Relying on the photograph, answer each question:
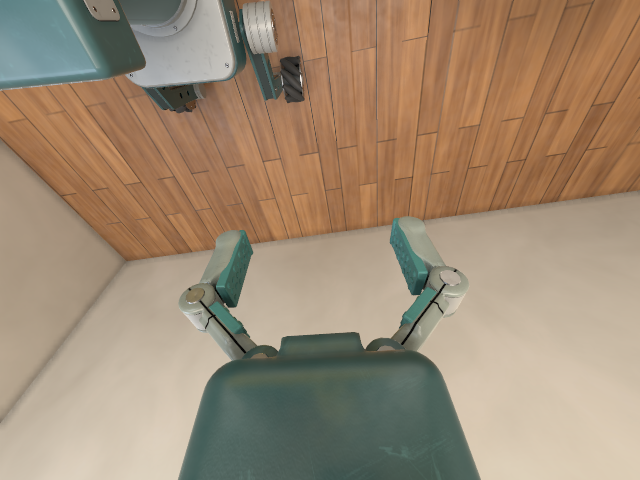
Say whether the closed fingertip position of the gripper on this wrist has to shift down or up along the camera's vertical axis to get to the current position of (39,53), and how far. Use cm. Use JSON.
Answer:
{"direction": "up", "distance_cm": 16.0}

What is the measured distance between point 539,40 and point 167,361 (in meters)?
1.899

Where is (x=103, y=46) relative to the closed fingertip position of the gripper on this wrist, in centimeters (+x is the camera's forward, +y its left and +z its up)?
(9.9, 19.7, 17.3)

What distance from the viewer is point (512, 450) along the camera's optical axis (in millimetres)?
661

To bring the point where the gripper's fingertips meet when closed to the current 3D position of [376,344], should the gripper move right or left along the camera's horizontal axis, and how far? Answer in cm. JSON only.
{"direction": "right", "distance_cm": 1.7}

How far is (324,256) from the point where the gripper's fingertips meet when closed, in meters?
1.204

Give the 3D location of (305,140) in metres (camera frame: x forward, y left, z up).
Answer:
(1.085, 0.065, 0.449)

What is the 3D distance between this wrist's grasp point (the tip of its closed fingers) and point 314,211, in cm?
123.7

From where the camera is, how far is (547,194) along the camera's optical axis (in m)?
1.308

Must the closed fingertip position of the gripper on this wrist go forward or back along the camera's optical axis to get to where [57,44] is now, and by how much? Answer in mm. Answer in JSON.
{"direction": "forward", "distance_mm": 86}

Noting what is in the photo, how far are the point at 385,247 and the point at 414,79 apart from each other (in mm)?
757

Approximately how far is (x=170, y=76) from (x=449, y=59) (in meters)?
0.947

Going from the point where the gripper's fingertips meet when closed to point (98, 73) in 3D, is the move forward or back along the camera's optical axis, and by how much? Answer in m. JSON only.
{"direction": "forward", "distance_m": 0.102}

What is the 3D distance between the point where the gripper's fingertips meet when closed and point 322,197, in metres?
1.188

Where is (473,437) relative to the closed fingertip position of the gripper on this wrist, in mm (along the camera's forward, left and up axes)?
(573, -442, -572)

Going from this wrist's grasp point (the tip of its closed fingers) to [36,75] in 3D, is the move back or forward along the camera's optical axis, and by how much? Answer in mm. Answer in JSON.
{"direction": "forward", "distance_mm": 101}

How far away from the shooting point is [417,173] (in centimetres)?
120.6

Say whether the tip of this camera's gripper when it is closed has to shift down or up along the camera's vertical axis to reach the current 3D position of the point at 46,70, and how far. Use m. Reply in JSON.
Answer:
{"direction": "up", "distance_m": 0.151}

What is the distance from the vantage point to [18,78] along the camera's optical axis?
22.2 cm

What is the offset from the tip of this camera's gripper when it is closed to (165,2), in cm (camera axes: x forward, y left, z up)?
(28.1, 25.8, 39.4)
